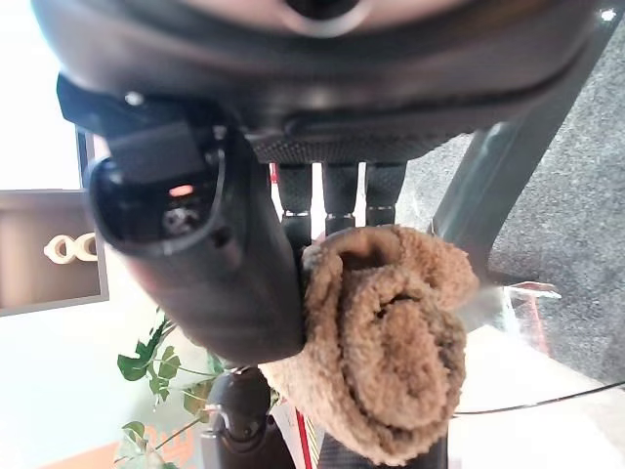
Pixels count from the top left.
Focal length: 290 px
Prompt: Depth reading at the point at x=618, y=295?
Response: about 47.8 centimetres

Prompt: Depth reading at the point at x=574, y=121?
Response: about 50.8 centimetres

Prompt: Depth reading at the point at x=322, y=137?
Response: about 6.3 centimetres

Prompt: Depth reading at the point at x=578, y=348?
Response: about 53.3 centimetres

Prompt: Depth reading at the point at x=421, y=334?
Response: about 8.2 centimetres

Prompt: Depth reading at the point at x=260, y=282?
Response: about 6.7 centimetres

